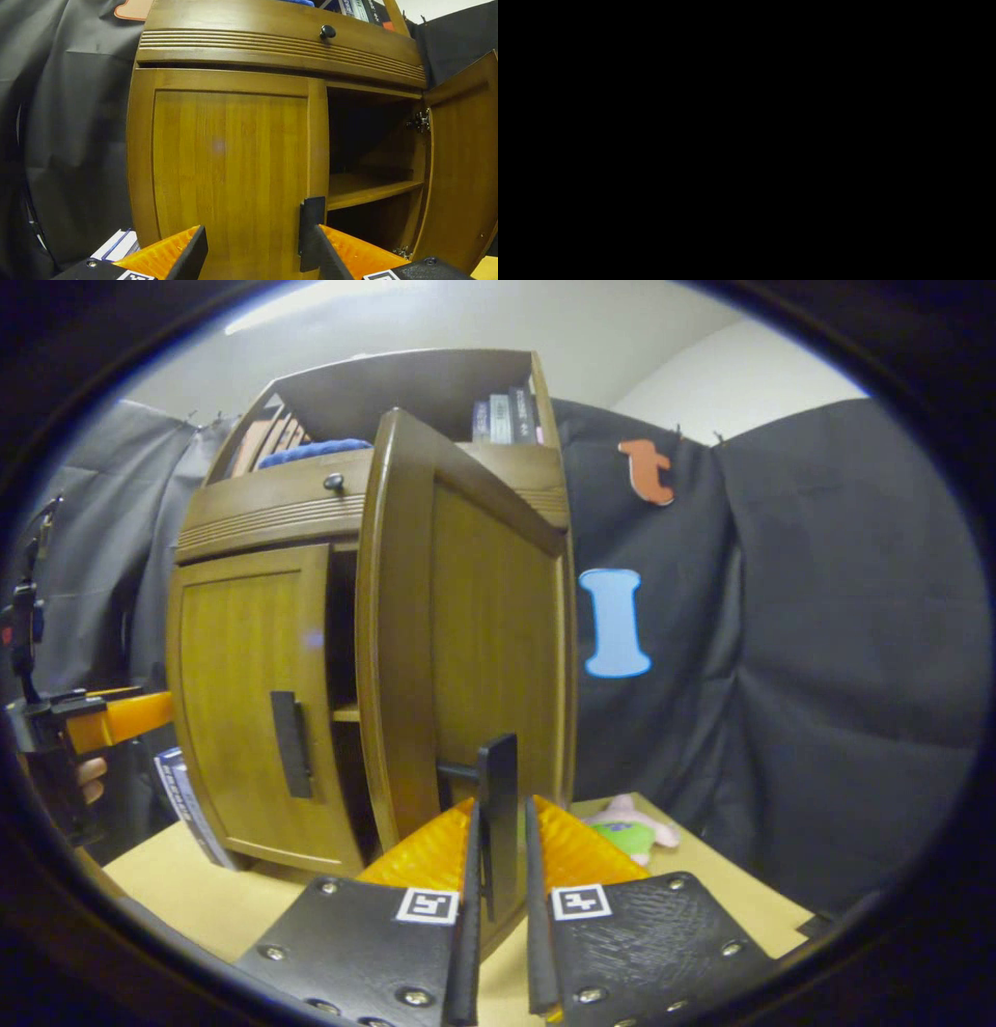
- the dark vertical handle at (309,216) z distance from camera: 25 cm.
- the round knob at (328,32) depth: 28 cm.
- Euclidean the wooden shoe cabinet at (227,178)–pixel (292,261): 18 cm.
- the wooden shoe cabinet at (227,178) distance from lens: 26 cm.
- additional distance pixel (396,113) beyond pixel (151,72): 20 cm.
